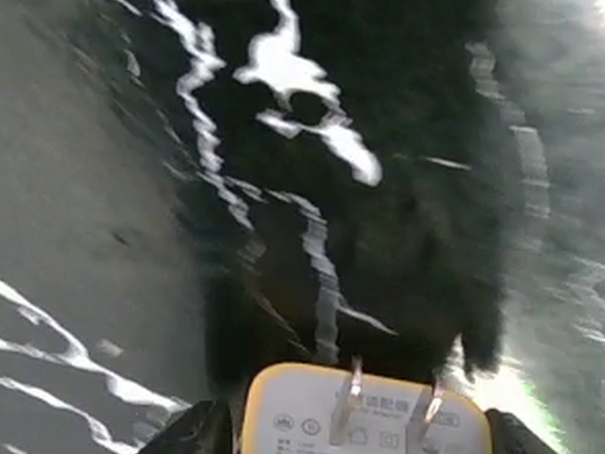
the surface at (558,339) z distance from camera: 139mm
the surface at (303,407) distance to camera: 128mm
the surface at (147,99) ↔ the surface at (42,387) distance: 67mm
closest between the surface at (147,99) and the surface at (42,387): The surface at (147,99)
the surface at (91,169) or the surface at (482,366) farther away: The surface at (482,366)
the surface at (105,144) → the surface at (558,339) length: 82mm
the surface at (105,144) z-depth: 120mm
